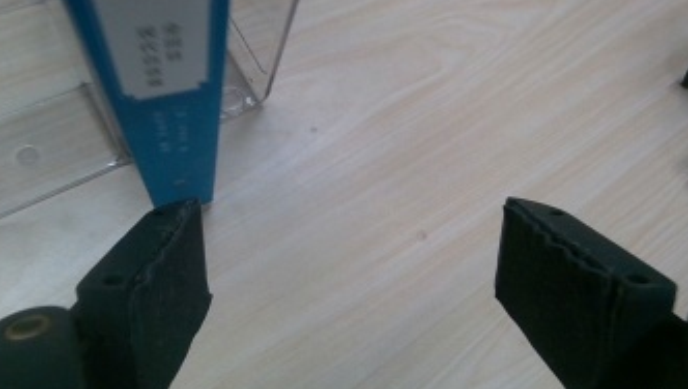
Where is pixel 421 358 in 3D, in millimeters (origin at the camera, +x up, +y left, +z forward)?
(-85, -40, 235)

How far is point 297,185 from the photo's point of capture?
23.9cm

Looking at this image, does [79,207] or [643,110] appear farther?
[643,110]

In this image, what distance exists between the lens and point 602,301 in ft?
0.237

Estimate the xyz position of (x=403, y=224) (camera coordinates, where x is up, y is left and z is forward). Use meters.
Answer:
(-0.017, -0.032, 0.253)

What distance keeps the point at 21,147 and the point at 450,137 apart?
0.759ft

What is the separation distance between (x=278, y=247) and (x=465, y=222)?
0.112 metres

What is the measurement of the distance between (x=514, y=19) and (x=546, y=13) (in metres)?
0.031

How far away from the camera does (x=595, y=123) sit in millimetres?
325

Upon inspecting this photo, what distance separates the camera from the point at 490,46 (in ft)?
1.027

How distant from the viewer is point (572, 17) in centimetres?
34.9

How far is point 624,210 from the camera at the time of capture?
312mm

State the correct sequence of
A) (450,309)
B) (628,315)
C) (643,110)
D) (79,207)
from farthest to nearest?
(643,110) > (450,309) > (79,207) > (628,315)

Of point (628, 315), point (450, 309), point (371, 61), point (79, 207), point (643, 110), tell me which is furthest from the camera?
point (643, 110)

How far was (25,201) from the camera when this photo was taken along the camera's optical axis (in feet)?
0.629

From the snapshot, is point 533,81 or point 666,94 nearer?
point 533,81

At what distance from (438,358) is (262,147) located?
14.5 cm

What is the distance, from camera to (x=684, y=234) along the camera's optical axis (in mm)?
325

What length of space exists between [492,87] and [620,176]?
0.109 meters

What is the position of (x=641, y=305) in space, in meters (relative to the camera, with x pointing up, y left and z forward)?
(-0.016, -0.043, 0.069)

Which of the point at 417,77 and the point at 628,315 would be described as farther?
the point at 417,77

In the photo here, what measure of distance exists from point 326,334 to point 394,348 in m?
0.037

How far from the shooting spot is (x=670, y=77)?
366 millimetres
